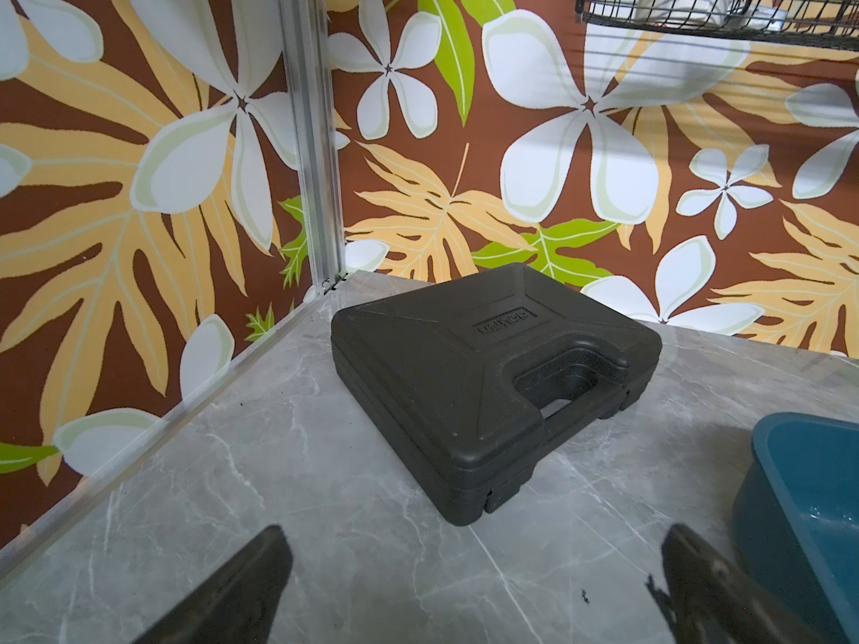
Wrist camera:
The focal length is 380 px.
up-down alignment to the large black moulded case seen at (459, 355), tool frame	2 in down
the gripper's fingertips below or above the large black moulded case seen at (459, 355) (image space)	below
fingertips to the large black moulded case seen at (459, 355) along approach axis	7 in
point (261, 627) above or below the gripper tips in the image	below
